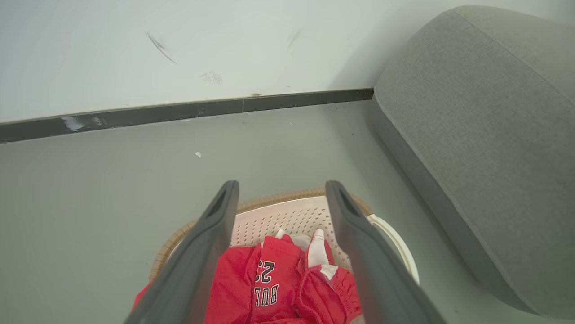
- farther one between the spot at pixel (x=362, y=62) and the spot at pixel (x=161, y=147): The spot at pixel (x=362, y=62)
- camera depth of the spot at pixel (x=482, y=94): 33.2 cm
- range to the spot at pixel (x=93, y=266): 31.7 cm
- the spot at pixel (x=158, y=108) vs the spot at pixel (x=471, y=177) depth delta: 10.5 cm
